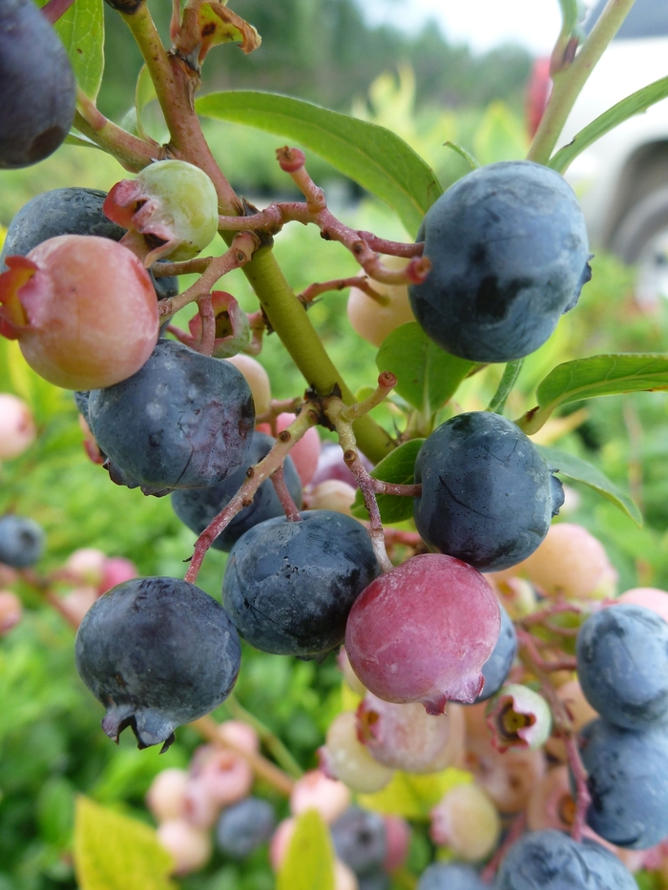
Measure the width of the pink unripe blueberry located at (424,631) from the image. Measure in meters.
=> 0.013
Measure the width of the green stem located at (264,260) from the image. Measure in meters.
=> 0.003
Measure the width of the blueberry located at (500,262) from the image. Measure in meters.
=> 0.015
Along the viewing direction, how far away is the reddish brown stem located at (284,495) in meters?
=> 0.078
